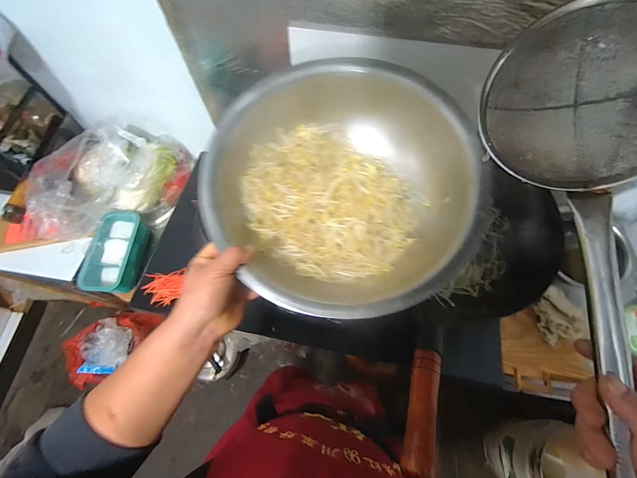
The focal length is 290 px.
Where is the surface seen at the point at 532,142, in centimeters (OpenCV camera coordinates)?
(23.4, -10.6, 32.0)

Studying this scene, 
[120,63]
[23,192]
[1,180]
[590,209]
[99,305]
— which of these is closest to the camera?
[590,209]

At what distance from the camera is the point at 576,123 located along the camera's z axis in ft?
1.025

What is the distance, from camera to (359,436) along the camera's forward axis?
396 mm

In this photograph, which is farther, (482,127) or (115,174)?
(115,174)

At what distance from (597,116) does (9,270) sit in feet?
3.672

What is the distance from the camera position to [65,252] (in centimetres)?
72.3

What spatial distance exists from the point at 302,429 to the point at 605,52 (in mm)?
532

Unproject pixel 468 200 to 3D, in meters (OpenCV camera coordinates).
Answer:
(0.185, -0.048, 0.360)

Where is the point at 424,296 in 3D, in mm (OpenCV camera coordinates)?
(115, 62, 319)

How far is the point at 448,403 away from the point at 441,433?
123 mm

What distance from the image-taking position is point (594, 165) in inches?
11.40

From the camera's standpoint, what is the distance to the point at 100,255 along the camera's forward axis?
688 millimetres

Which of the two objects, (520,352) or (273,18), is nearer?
(273,18)

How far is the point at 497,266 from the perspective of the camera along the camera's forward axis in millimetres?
528

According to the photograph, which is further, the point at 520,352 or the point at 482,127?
the point at 520,352

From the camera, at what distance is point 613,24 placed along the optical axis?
0.276m

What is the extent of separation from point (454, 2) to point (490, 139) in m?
0.225

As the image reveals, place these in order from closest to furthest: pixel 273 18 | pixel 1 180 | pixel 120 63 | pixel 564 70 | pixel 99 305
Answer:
1. pixel 564 70
2. pixel 273 18
3. pixel 120 63
4. pixel 1 180
5. pixel 99 305

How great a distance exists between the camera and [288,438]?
358mm

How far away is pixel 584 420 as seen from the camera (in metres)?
0.248

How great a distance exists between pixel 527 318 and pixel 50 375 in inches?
76.03

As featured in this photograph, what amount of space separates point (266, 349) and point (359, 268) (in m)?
1.126
